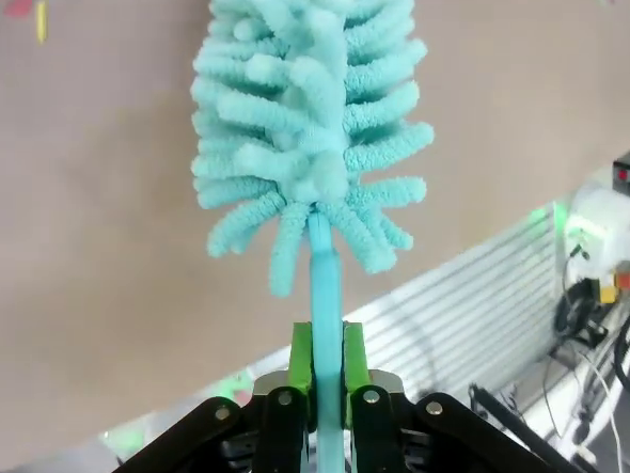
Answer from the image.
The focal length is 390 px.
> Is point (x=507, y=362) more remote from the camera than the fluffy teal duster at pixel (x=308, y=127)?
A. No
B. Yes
B.
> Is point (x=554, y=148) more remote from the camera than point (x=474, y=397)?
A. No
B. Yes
A.
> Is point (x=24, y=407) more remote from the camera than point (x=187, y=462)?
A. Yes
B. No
A.
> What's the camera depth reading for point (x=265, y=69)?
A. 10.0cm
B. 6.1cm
A.
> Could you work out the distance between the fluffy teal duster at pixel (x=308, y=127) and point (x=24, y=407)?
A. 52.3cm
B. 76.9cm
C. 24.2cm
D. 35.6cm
D.
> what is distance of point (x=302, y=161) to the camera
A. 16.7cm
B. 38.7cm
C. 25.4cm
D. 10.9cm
D.
